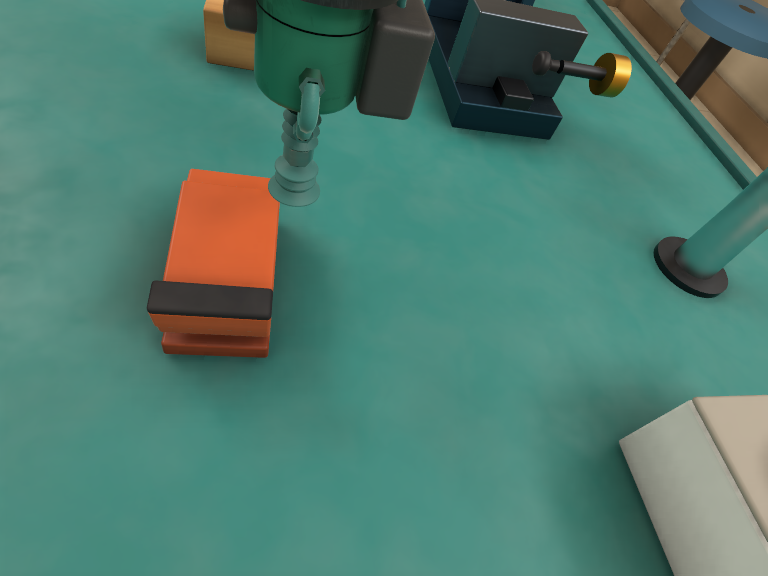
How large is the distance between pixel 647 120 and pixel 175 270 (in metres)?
0.569

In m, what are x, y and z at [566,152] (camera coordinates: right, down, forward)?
(0.186, -0.138, 0.485)

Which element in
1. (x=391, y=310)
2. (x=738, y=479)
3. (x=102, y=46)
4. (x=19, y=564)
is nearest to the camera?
(x=19, y=564)

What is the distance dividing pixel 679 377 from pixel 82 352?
37.9 centimetres

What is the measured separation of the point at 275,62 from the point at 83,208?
0.700ft

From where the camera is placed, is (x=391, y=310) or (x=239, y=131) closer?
(x=391, y=310)

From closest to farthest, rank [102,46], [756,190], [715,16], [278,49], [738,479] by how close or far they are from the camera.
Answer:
[278,49] → [738,479] → [756,190] → [102,46] → [715,16]

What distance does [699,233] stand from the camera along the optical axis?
388 millimetres

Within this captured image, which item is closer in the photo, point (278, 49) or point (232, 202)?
point (278, 49)

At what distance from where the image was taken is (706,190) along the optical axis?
0.504 meters

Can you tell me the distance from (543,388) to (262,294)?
187mm

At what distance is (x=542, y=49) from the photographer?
44.4 centimetres

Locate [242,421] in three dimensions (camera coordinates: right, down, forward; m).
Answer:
(-0.074, 0.070, 0.248)

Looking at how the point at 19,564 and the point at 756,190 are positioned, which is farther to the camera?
the point at 756,190

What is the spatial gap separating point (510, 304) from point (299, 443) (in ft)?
0.584

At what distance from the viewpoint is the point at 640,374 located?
0.330 meters

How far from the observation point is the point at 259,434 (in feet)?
0.808

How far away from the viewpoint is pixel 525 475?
0.266 metres

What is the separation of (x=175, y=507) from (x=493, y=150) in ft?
1.277

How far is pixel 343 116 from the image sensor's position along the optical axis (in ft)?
1.424

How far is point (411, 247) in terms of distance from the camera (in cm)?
35.3

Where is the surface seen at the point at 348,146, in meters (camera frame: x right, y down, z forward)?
(-0.031, -0.122, 0.409)

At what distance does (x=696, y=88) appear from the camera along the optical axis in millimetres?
2093
